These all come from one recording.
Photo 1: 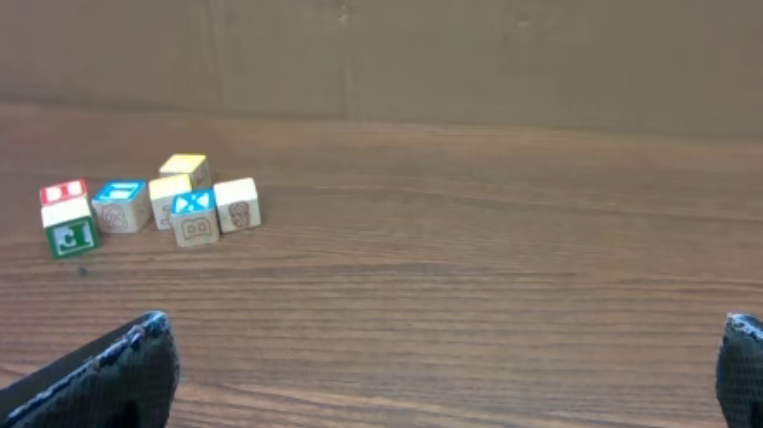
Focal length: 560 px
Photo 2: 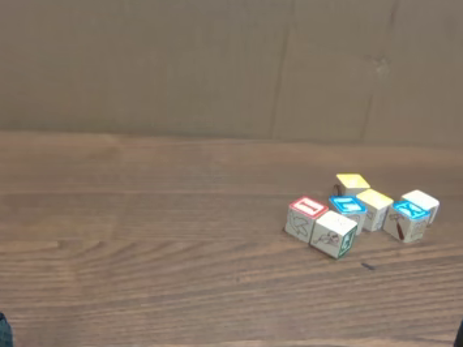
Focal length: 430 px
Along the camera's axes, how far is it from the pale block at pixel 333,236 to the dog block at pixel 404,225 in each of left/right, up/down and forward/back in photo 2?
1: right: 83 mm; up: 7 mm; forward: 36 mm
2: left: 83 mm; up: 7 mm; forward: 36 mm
1
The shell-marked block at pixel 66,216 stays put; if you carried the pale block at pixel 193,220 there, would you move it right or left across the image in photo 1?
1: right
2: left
2
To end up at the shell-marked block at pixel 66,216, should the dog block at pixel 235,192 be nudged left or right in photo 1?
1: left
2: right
1
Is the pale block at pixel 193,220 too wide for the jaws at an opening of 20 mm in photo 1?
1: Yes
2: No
1
